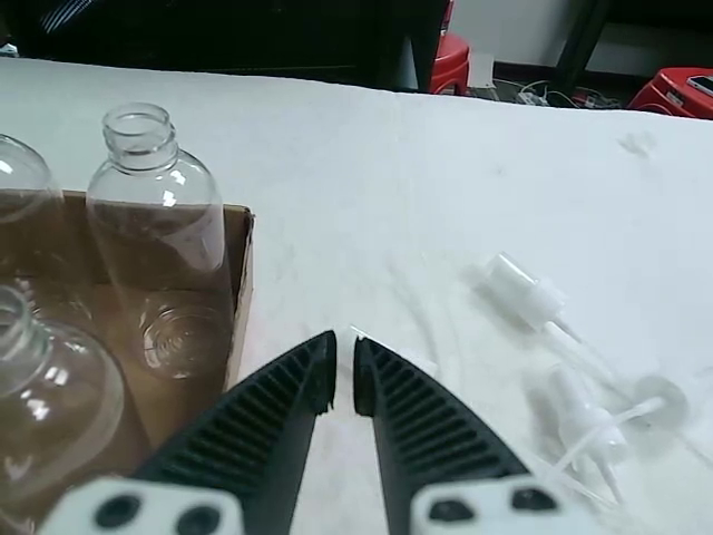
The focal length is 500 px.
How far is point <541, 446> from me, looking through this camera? 21.1 cm
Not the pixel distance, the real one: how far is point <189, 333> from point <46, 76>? 27.1 cm
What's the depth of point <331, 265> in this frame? 26.8 cm
